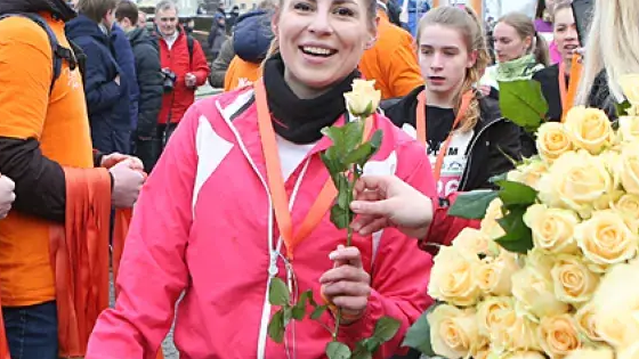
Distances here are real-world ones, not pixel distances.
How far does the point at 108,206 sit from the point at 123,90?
4.06m

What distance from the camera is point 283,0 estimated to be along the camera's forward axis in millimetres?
2334

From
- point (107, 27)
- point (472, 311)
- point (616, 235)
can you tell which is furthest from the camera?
point (107, 27)

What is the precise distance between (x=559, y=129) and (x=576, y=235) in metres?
0.24

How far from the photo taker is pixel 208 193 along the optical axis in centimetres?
213

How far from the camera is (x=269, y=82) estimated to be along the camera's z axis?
7.34 ft

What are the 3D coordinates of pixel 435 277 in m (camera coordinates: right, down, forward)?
(0.17, 0.14, 1.38)

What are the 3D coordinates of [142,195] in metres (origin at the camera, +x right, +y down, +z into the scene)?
(-0.40, 0.04, 2.23)

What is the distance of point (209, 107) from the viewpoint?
225 cm

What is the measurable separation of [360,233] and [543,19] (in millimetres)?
6268

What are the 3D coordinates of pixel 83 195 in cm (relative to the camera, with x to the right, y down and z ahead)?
(-73, 5, 306)

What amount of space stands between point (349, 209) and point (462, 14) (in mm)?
2471

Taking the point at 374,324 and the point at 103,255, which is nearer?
the point at 374,324

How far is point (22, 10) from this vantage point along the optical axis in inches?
119

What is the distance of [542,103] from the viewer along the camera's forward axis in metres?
1.44

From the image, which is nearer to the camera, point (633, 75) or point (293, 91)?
point (633, 75)

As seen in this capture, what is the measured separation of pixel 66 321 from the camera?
9.97 feet

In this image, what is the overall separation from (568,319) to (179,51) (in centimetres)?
920

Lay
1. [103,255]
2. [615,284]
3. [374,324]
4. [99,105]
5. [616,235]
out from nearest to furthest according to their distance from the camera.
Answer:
[615,284] → [616,235] → [374,324] → [103,255] → [99,105]

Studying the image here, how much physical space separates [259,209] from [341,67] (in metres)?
0.40

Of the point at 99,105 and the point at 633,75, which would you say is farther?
the point at 99,105

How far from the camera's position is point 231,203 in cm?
212

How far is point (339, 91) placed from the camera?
2265 millimetres
